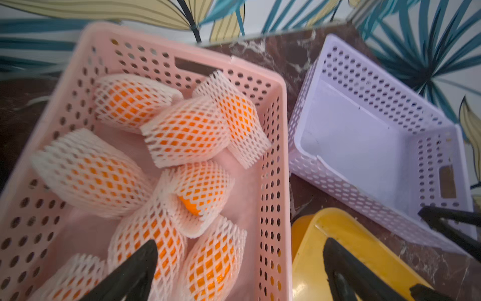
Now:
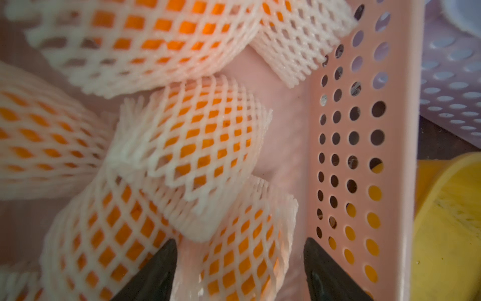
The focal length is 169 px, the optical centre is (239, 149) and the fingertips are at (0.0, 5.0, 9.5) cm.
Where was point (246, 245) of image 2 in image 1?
[219, 245]
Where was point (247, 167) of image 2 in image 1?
[219, 205]
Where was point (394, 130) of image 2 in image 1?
[282, 191]
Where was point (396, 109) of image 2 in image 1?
[282, 182]
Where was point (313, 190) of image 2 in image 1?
[258, 229]
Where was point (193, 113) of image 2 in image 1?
[199, 176]
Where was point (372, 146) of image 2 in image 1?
[277, 199]
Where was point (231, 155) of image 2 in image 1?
[213, 196]
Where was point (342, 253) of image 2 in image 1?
[269, 264]
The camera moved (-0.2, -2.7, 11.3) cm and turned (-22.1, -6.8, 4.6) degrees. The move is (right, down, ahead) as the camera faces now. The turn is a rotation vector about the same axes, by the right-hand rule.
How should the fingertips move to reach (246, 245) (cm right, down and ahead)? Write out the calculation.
In image 1: (219, 245)
Lens distortion: small
Without the rotation = (219, 245) rotated by (22.1, 6.8, -4.6) degrees = (245, 171)
Parallax in y = 171 - 245 = -74 px
Pixels from centre = 171 - 149 = 22 px
Depth = (focal length * move down - pixels from centre * move ahead) / parallax = (169 * (-2.7) - 22 * 11.3) / (-74) = (-456.3 - 248.6) / (-74) = -704.9 / (-74) = 9.5 cm
Right of the camera: about 0.4 cm
Down from the camera: about 5.1 cm
Offset = (right, down, depth) - fingertips = (0.4, 5.1, 9.5) - (0.0, 5.0, 9.5) = (0.4, 0.1, 0.0) cm
Between the fingers? yes
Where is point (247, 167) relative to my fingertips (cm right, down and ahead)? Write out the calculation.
In image 1: (219, 205)
Lens distortion: small, but non-square pixels can throw off triangulation
Depth by eye: about 10.0 cm
Right of the camera = (x - centre x) * depth / focal length = (247 - 239) * 10.0 / 169 = 0.5 cm
Down from the camera = (y - centre y) * depth / focal length = (167 - 149) * 10.0 / 169 = 1.1 cm
Offset = (right, down, depth) - fingertips = (0.5, 1.1, 10.0) - (0.0, 5.0, 9.5) = (0.5, -3.9, 0.5) cm
Between the fingers? no
